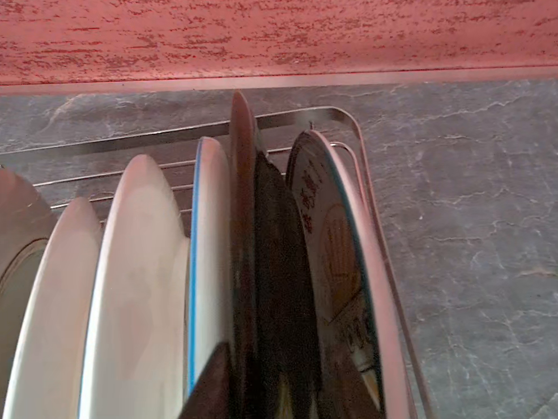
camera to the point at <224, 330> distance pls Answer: Approx. 0.110 meters.
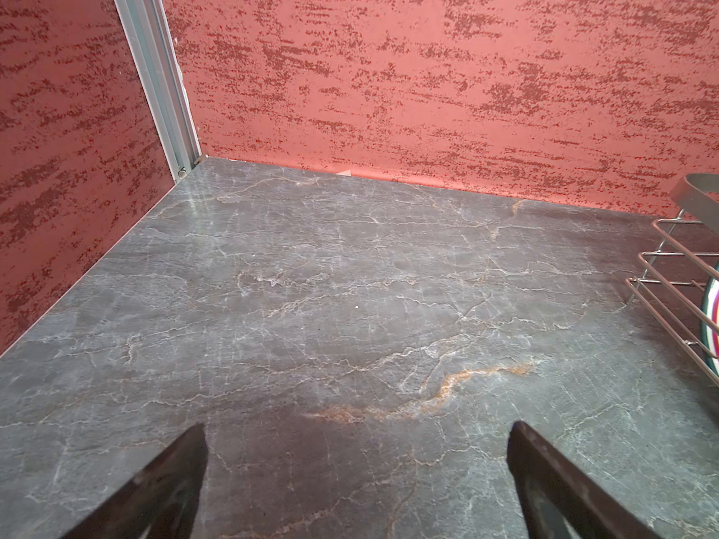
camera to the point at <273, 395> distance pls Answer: Approx. 0.198 meters.
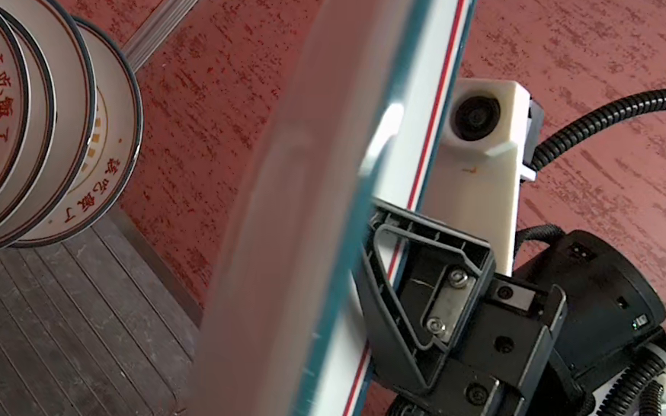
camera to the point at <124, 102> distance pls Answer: Approx. 0.410 meters.
